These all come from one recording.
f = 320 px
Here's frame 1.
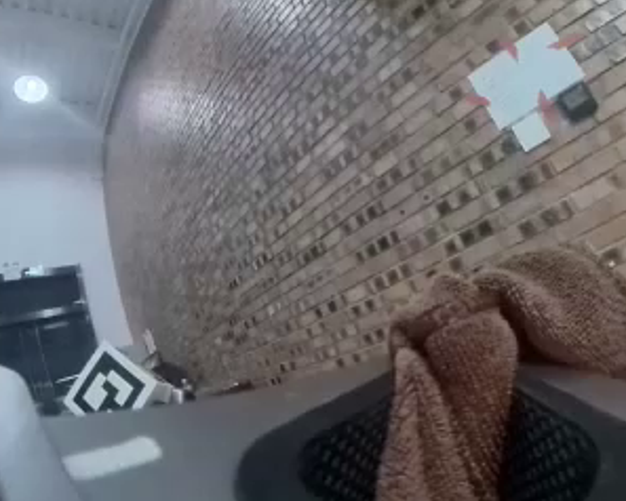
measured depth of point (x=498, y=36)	0.70 m
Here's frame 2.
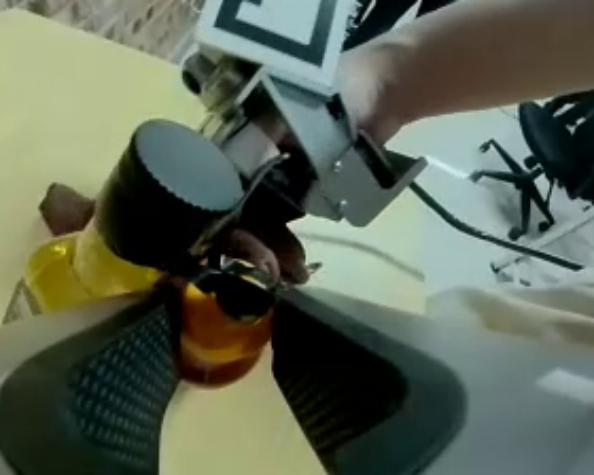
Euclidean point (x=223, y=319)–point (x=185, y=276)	0.02 m
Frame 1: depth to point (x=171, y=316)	3.26 m
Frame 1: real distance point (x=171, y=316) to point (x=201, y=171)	1.62 m
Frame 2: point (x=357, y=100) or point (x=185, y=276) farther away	Point (x=357, y=100)
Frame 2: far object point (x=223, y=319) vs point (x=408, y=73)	Point (x=408, y=73)
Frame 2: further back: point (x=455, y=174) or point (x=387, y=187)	Point (x=455, y=174)
